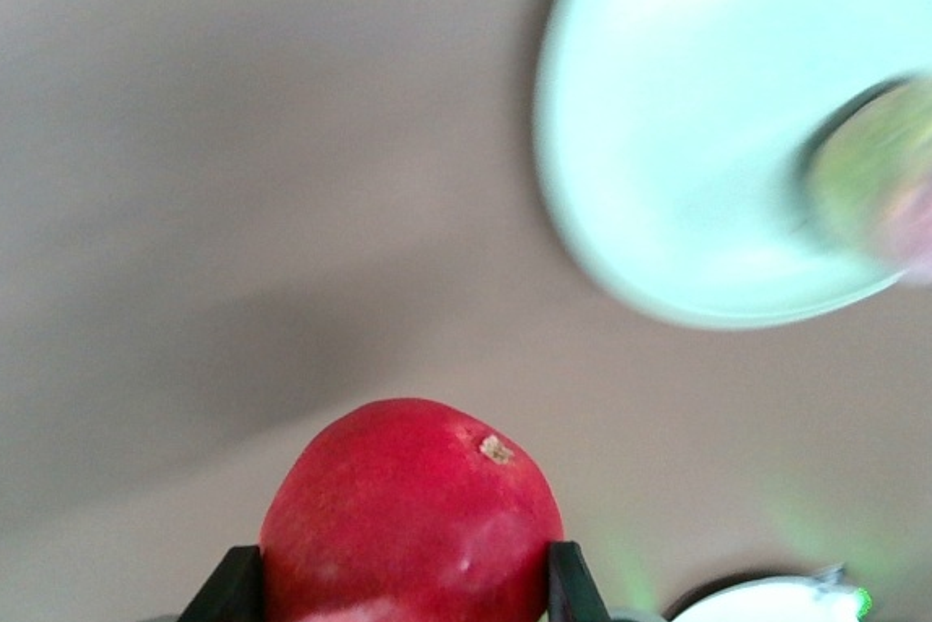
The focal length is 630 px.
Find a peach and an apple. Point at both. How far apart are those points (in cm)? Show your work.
Peach: pixel (897, 189), depth ≈ 23.3 cm
Apple: pixel (411, 554), depth ≈ 12.9 cm
Offset across the image ≈ 20.2 cm
Depth offset = 23.3 − 12.9 = 10.4 cm
Distance = √(offset across the image² + depth offset²) = √(20.2² + 10.4²) = 22.7 cm
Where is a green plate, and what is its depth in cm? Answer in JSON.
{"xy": [686, 158], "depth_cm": 26.6}
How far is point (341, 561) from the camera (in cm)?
13.0
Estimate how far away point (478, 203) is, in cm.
27.3
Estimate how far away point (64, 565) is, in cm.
39.8
